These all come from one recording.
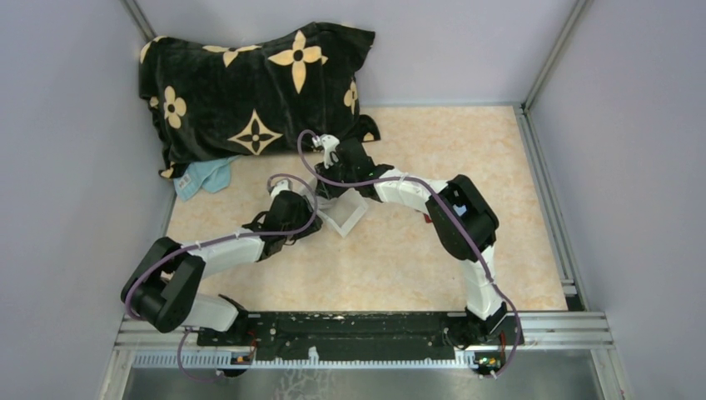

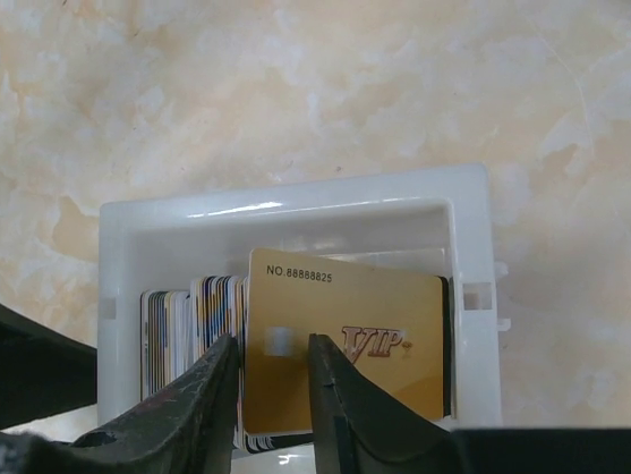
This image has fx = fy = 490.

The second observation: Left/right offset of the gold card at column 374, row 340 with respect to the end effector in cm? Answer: 3.1 right
